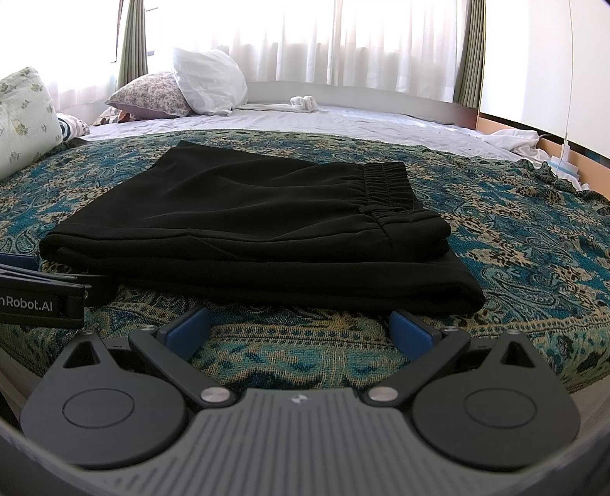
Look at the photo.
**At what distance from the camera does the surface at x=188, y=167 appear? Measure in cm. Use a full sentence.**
The z-distance from the camera to the surface at x=188, y=167 is 30.4 cm.

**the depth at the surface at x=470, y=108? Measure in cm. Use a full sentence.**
The z-distance from the camera to the surface at x=470, y=108 is 145.1 cm.

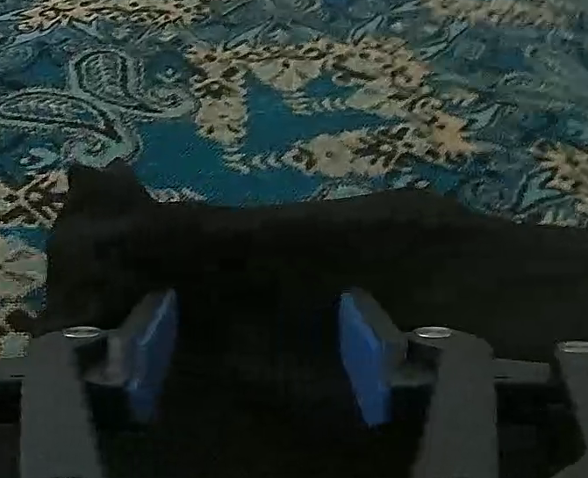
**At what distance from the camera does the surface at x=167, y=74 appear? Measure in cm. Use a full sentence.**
The z-distance from the camera to the surface at x=167, y=74 is 27.6 cm.

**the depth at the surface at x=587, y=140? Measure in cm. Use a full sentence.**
The z-distance from the camera to the surface at x=587, y=140 is 27.1 cm.

